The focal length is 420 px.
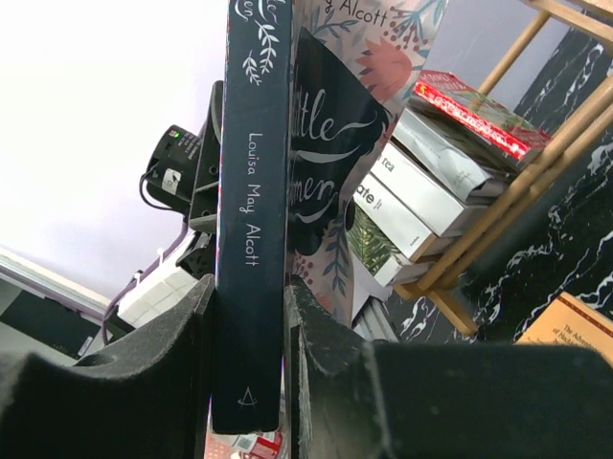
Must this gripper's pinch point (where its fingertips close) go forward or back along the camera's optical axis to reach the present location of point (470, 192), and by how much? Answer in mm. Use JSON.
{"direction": "forward", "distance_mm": 293}

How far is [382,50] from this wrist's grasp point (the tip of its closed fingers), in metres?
0.116

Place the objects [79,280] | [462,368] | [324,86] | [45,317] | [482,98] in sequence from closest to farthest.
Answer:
[462,368] < [324,86] < [482,98] < [79,280] < [45,317]

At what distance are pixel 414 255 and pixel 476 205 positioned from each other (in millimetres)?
86

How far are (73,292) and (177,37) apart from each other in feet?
1.761

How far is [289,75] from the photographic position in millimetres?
129

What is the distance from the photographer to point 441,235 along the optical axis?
18.49 inches

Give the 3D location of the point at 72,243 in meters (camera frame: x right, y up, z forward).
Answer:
(-0.476, -0.028, 0.804)

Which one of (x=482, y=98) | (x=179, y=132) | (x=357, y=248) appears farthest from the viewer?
(x=482, y=98)

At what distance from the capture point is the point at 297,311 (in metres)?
0.103

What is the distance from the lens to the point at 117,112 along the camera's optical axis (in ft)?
2.432

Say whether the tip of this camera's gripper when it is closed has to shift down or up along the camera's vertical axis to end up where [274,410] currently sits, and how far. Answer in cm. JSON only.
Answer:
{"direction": "down", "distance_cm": 3.6}

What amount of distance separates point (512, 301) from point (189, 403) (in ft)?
1.688

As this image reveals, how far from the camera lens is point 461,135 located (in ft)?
1.782

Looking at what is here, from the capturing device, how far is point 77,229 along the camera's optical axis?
31.35 inches

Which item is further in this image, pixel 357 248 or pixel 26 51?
pixel 26 51

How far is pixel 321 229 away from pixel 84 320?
89.9 centimetres

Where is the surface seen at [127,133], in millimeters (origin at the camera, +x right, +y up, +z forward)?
(-335, 181, 753)

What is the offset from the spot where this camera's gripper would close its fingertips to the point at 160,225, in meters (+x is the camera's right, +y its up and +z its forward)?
(-0.270, 0.028, 0.656)

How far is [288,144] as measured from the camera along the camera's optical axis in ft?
0.421

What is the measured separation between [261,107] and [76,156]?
769 mm

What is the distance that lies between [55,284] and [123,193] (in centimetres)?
24.1

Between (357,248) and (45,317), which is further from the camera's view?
(45,317)

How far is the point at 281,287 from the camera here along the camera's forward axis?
0.414 feet

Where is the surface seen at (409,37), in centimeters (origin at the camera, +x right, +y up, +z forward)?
(4.4, 8.3, 18.3)

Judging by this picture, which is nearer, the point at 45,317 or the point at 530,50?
the point at 530,50

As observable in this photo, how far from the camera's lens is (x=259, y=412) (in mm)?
124
